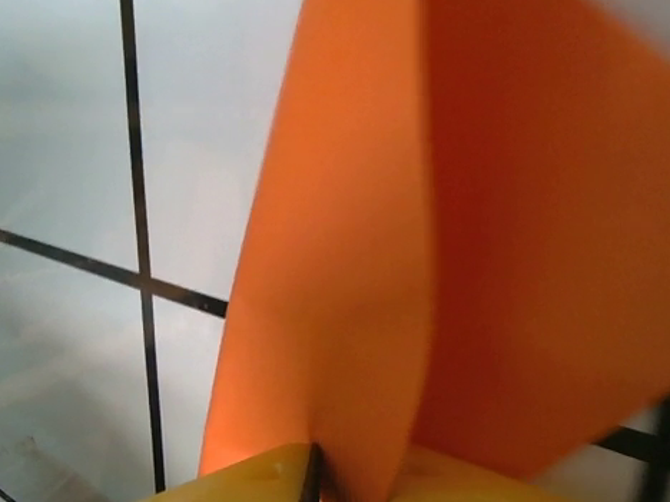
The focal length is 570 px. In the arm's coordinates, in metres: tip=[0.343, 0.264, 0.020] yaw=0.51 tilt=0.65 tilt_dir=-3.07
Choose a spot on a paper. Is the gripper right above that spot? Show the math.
Paper: pixel (518, 229)
Where the gripper would land: (344, 470)
Gap right in the picture: about 0.027 m
Gap up in the picture: about 0.042 m
Picture right, in the arm's axes = (cos(yaw), sin(yaw)) = (cos(0.51), sin(0.51)) = (0.873, 0.488)
Picture up, in the arm's axes = (-sin(yaw), cos(yaw)) = (-0.488, 0.873)
Move = gap right * picture right + gap up * picture up = 0.027 * (0.873, 0.488) + 0.042 * (-0.488, 0.873) = (0.003, 0.050) m
Target = tip + move = (0.343, 0.264) + (0.003, 0.050) = (0.346, 0.314) m
Length of the move = sqrt(0.003^2 + 0.050^2) = 0.050 m
Lined up (within 0.02 m)? 0.050 >= 0.02, so no
